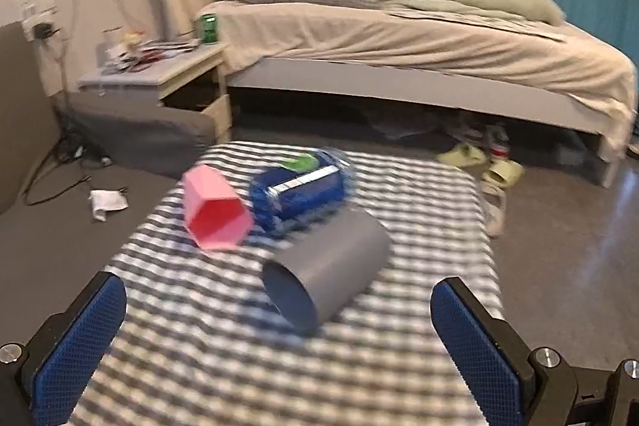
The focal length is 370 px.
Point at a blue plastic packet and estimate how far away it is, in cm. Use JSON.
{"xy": [301, 196], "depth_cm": 37.6}
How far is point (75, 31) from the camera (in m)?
1.116
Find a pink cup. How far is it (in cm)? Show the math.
Pixel: (215, 214)
Endpoints: (185, 227), (235, 192)
Size in pixels = √((235 − 185)² + (227 − 192)²) = 61 px
Real size ≈ 6.2 cm
Depth = focal length × real size ÷ size in pixels = 370 × 6.2 ÷ 61 = 37.6 cm
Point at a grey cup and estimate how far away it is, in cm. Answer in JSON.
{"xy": [327, 269], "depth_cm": 27.1}
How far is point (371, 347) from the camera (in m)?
0.271
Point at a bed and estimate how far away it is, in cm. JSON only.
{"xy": [400, 51], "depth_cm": 131.8}
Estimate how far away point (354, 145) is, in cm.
164.8
